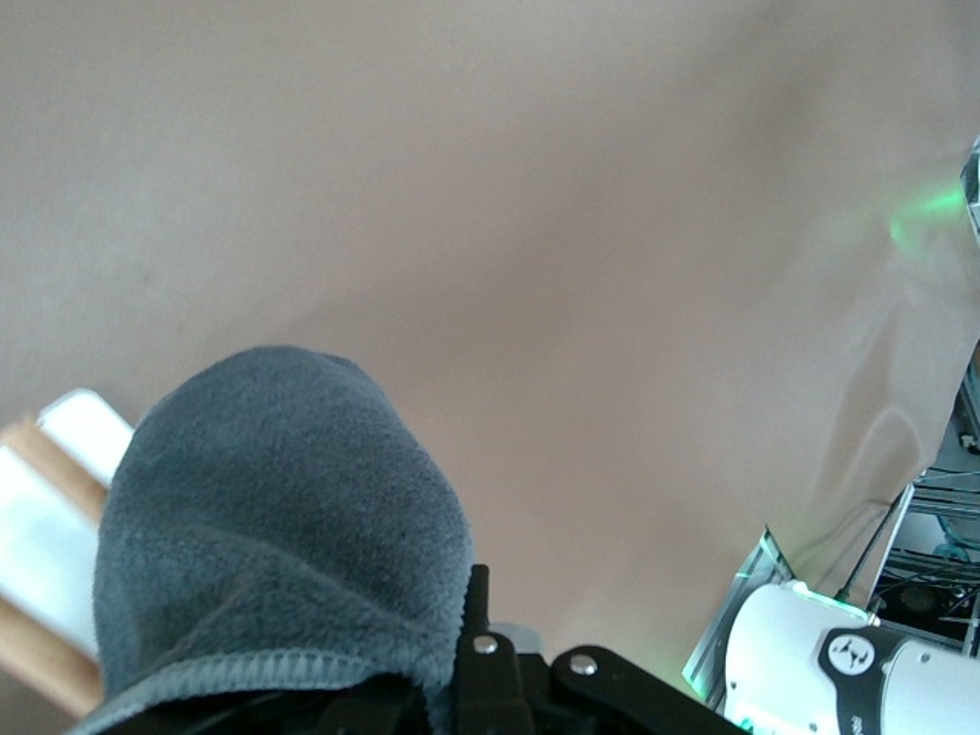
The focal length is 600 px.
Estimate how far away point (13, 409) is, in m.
0.30
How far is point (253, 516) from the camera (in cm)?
12.6
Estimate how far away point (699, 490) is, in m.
0.60
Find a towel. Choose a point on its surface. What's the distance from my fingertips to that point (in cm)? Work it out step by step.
Where the fingertips would meet: pixel (457, 598), depth: about 16.4 cm
Towel: pixel (287, 544), depth: about 12.1 cm
Forward = object depth - fingertip depth = 12.1 - 16.4 = -4.3 cm
Right of the fingertips: about -3.2 cm
Down from the fingertips: about -2.7 cm
Total distance = sqrt(forward^2 + right^2 + down^2) = sqrt((-4.3)^2 + (-3.2)^2 + (-2.7)^2) = 6.0 cm
